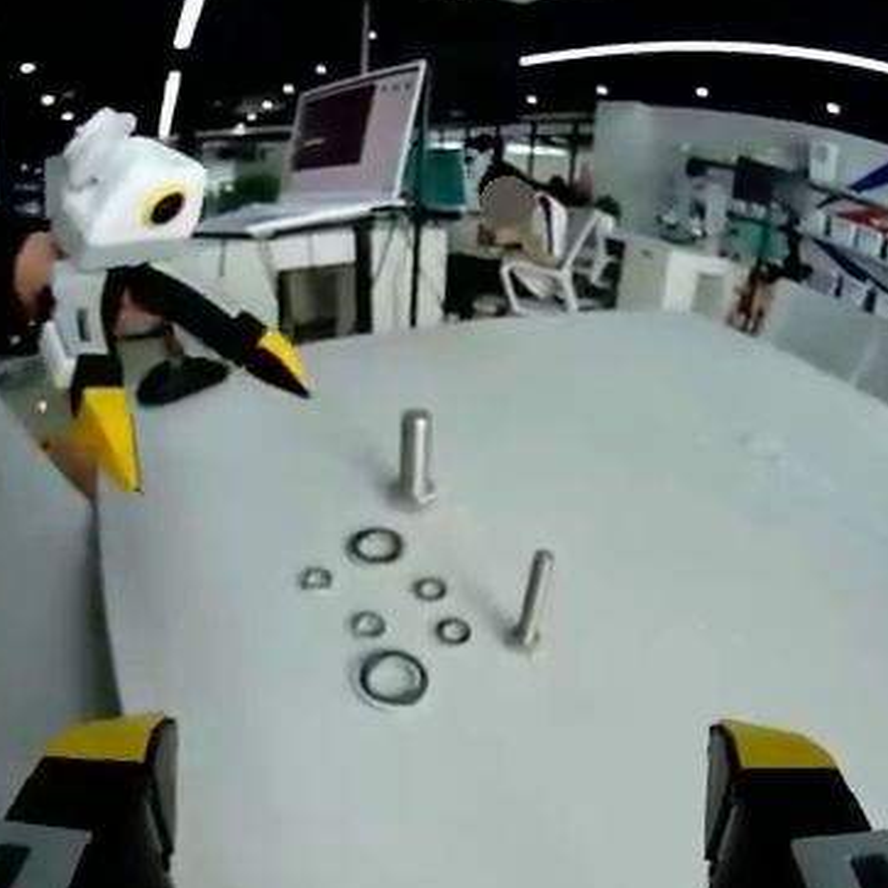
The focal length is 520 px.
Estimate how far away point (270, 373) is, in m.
0.298
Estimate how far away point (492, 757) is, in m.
0.205
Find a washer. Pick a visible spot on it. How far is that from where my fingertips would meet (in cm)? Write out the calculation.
Where the fingertips would meet: at (437, 739), depth ≈ 12.5 cm
Washer: at (395, 681), depth ≈ 23.9 cm
Forward = object depth - fingertip depth = 23.9 - 12.5 = 11.4 cm
Right of the fingertips ≈ -1.7 cm
Down from the fingertips ≈ 2.4 cm
Straight-line distance = sqrt(forward^2 + right^2 + down^2) = sqrt(11.4^2 + (-1.7)^2 + 2.4^2) = 11.8 cm
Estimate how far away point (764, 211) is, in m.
2.929
